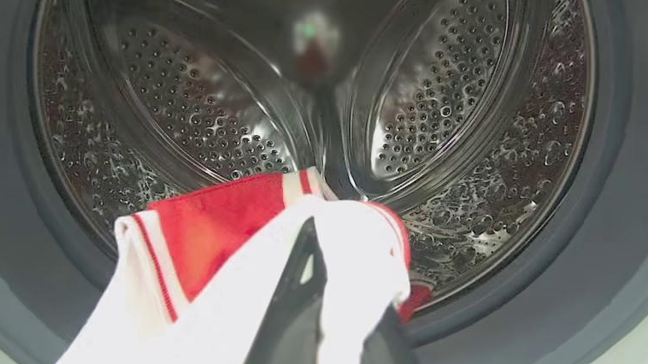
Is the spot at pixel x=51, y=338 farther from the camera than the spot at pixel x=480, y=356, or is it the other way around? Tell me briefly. The spot at pixel x=480, y=356 lies farther out.
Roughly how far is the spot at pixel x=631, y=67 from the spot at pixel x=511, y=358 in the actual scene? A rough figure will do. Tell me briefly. I'd say 7 inches.
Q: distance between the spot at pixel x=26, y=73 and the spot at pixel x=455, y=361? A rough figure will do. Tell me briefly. Straight line: 12 inches.
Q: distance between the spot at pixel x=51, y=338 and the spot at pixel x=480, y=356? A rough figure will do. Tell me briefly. It's about 9 inches.
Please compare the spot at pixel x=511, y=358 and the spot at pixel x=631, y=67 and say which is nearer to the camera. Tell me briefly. The spot at pixel x=631, y=67 is nearer the lens.
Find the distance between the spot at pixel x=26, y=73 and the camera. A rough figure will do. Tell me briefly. Estimated at 9 inches.
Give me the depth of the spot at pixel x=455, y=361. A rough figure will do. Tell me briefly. About 10 inches from the camera.
